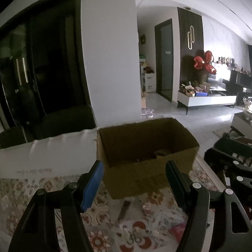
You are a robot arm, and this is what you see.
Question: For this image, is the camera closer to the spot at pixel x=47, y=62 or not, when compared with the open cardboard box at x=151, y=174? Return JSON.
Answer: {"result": false}

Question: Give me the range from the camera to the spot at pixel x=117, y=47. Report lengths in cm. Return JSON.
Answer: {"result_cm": 106.3}

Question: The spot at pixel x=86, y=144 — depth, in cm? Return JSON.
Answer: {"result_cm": 52.7}

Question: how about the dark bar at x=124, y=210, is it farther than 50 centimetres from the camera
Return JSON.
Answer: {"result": false}

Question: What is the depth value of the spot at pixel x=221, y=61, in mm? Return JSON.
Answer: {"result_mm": 1915}

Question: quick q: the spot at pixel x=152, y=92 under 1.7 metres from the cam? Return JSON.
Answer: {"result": false}

